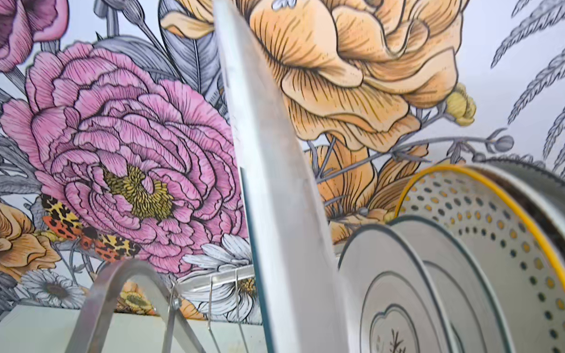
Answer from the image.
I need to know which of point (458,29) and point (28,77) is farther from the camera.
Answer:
Point (28,77)
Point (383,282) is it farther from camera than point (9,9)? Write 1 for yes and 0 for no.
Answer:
0
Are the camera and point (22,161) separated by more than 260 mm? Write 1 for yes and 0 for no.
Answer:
1
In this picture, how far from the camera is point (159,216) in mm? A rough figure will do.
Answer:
527 mm
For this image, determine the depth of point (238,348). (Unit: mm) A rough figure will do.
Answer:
594 mm
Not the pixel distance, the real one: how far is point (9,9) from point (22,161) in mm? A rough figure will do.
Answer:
207 mm
